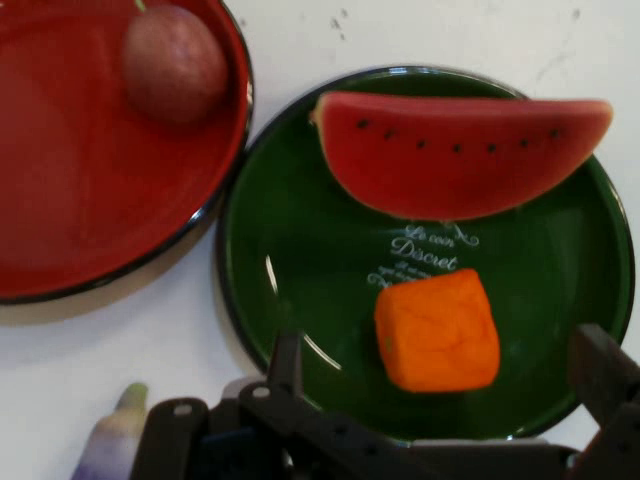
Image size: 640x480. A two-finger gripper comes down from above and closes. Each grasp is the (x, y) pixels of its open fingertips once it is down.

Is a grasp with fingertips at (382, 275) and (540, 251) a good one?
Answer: No

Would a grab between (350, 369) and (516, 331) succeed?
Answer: Yes

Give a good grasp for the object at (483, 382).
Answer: [[361, 349], [499, 328]]

